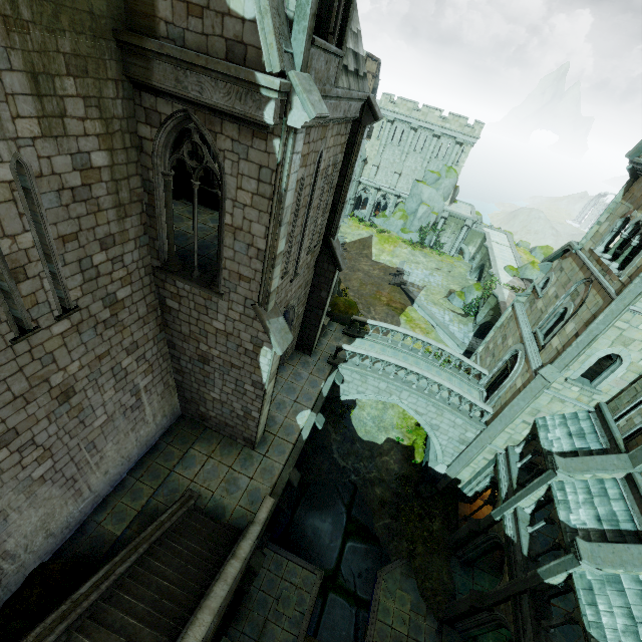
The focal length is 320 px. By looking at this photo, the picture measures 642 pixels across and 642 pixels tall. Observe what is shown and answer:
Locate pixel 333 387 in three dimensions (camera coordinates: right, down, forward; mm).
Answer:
(777, 4134, 19891)

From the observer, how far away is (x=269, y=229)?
7941mm

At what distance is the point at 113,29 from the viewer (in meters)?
6.33

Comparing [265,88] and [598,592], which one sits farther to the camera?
[598,592]

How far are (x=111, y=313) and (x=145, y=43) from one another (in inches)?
255

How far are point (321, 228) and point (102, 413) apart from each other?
34.2 feet

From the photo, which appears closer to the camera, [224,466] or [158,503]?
[158,503]

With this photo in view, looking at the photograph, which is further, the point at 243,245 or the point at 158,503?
the point at 158,503

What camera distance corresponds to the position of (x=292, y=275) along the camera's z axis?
1249 centimetres

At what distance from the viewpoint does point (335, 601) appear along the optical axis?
15.7 meters

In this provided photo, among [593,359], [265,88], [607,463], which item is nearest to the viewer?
[265,88]

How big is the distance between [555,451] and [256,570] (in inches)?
513

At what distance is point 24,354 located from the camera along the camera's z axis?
725cm

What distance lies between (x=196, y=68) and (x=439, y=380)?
16.1m

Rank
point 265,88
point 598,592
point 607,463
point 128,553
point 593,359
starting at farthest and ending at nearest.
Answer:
point 593,359 > point 607,463 > point 598,592 > point 128,553 > point 265,88

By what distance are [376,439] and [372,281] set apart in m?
21.8

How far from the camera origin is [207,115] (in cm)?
699

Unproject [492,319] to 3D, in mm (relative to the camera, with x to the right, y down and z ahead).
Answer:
(16009, -141, 30047)

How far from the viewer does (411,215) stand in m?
47.9

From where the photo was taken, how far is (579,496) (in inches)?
477

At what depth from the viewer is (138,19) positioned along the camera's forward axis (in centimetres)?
641

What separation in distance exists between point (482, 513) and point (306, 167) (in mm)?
22043

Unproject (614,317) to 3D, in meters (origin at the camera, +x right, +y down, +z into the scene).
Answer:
(11.05, -0.13, 12.09)
